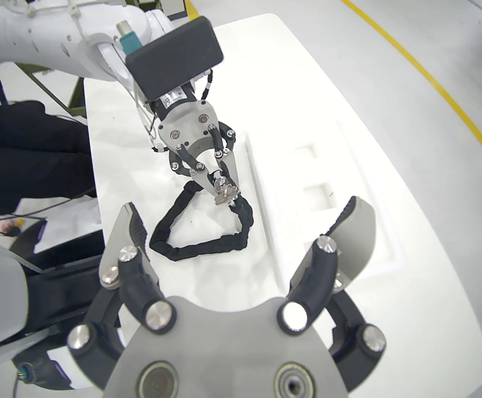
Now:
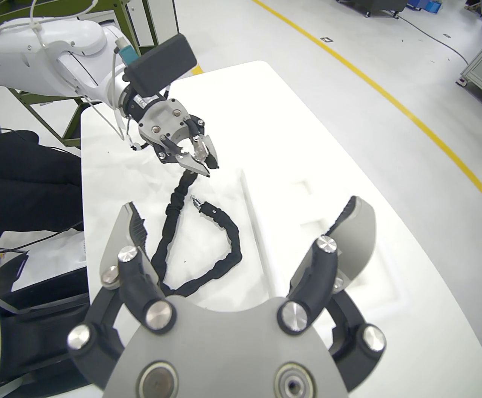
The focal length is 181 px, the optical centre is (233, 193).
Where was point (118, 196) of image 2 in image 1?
[126, 163]
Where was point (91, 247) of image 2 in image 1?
[105, 208]
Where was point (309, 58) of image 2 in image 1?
[325, 14]
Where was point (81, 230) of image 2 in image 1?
[94, 196]
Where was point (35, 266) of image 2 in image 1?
[55, 229]
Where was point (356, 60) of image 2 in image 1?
[378, 17]
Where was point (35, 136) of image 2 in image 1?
[41, 105]
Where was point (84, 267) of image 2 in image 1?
[100, 230]
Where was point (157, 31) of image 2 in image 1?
out of view
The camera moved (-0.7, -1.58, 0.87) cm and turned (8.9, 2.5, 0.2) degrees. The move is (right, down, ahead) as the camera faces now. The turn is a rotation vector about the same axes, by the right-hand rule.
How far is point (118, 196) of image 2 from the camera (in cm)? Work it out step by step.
Match in image 1: (126, 163)
Lens distortion: small
Corrected for the turn = (126, 163) rotated by (-8.9, -2.5, -0.2) degrees = (117, 191)
Shift in y = 191 − 196 = -5 px, too small to triangulate
Estimated depth ≈ 38.2 cm
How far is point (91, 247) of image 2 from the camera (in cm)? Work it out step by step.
Match in image 1: (105, 208)
Lens distortion: small
Corrected for the turn = (105, 208) rotated by (-8.9, -2.5, -0.2) degrees = (89, 238)
Shift in y = 238 − 247 = -9 px, too small to triangulate
Estimated depth ≈ 33.8 cm
